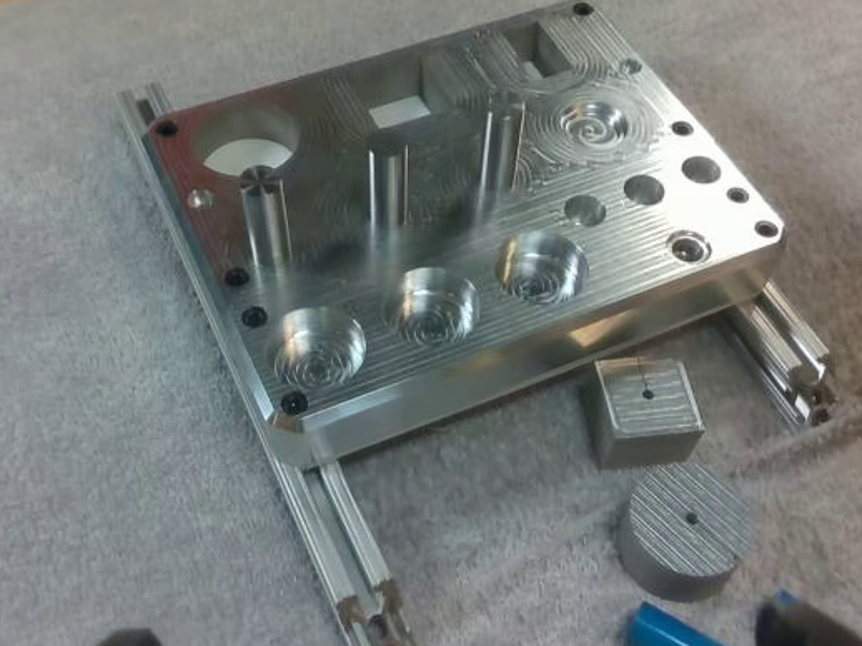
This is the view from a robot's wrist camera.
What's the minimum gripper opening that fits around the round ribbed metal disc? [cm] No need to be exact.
5
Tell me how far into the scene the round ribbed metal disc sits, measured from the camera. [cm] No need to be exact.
39
